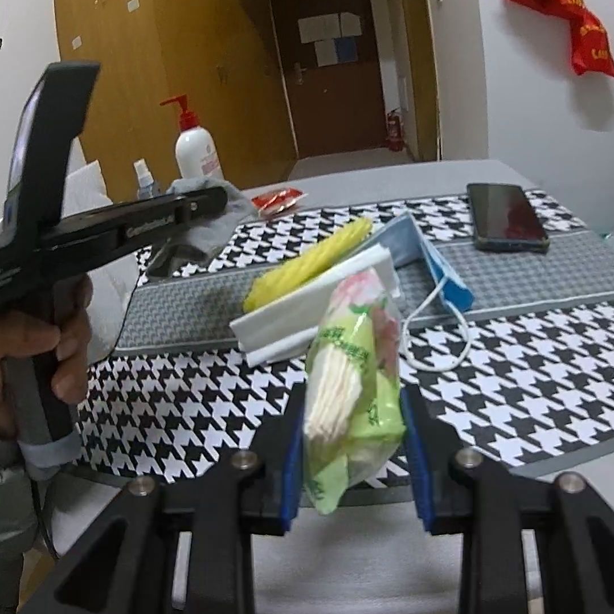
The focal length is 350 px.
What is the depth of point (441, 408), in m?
0.194
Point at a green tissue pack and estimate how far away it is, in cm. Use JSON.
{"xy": [354, 371], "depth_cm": 10.1}
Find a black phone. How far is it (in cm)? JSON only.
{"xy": [508, 216], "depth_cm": 34.8}
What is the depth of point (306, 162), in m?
3.649
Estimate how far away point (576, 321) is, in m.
0.229
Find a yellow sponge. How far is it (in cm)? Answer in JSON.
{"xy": [309, 262], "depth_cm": 24.7}
